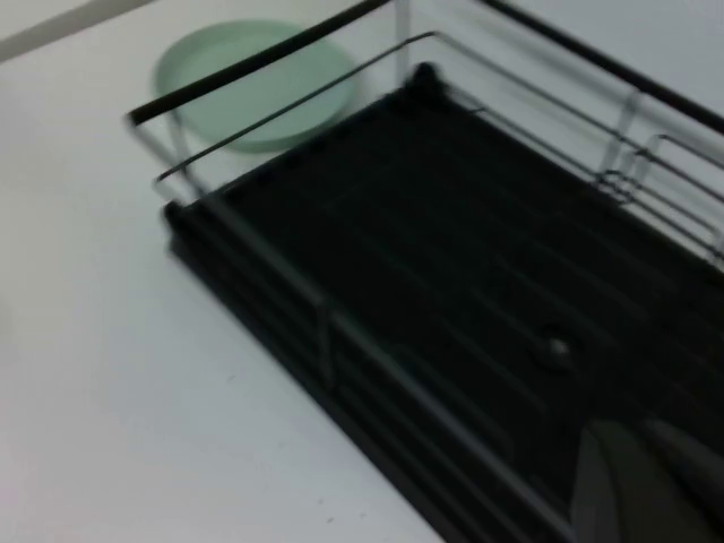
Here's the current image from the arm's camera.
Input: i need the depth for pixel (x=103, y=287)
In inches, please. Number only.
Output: 19.4
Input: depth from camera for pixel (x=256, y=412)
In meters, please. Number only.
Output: 0.444
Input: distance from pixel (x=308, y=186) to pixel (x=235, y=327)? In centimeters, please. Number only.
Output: 13.1
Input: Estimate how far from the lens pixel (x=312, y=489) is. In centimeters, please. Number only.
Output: 41.7
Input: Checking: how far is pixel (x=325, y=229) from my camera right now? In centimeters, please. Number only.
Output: 51.4
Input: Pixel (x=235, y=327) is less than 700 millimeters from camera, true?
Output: yes
